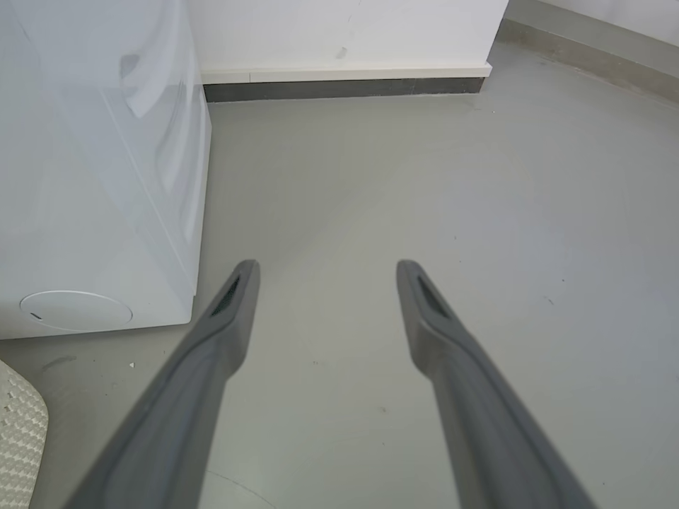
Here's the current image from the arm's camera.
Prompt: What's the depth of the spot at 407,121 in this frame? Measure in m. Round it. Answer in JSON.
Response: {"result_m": 0.80}

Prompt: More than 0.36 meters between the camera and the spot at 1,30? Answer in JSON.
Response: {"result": false}

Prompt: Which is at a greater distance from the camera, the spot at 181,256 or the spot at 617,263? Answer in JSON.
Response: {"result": "spot at 617,263"}

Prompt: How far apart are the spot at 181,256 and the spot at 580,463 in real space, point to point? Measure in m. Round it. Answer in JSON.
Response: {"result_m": 0.53}

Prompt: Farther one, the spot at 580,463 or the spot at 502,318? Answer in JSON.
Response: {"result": "spot at 502,318"}

